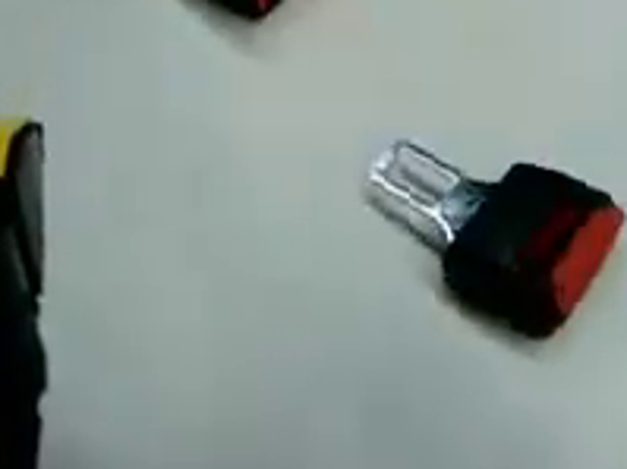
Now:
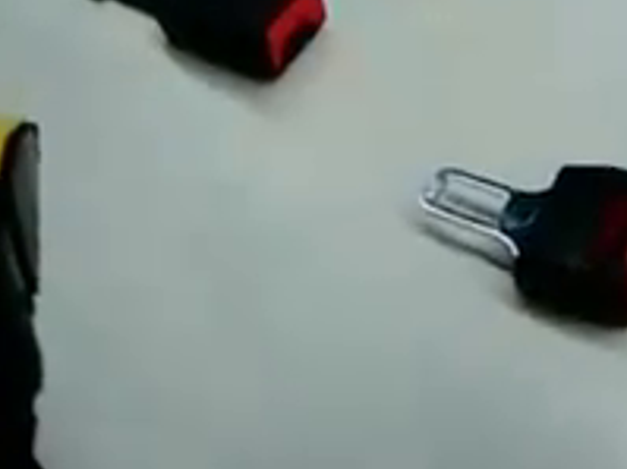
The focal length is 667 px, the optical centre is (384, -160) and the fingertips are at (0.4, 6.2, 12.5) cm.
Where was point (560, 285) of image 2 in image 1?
[488, 283]
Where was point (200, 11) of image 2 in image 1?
out of view
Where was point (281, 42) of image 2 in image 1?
out of view
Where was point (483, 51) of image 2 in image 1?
[470, 27]
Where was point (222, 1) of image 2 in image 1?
out of view
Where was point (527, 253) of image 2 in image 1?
[462, 244]
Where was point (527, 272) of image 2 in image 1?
[457, 264]
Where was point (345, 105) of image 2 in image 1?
[328, 56]
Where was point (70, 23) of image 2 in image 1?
out of view
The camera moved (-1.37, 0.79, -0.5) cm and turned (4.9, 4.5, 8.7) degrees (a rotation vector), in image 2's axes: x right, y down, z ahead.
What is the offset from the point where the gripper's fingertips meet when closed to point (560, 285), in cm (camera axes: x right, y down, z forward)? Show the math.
Match in image 1: (488, 283)
Lens distortion: too large to triangulate
Depth ≈ 16.6 cm
Right of the camera ≈ 5.4 cm
Down from the camera ≈ 13.7 cm
From the fingertips = (right, down, depth) - fingertips = (5.4, 13.7, 16.6) - (0.4, 6.2, 12.5) = (5.0, 7.5, 4.1) cm
Between the fingers? no
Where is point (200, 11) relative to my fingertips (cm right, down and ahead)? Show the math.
Match in image 1: out of view, so can't triangulate
Depth ≈ 29.2 cm
Right of the camera ≈ -8.5 cm
Down from the camera ≈ 7.9 cm
From the fingertips = (right, down, depth) - fingertips = (-8.5, 7.9, 29.2) - (0.4, 6.2, 12.5) = (-8.9, 1.7, 16.7) cm
Between the fingers? no
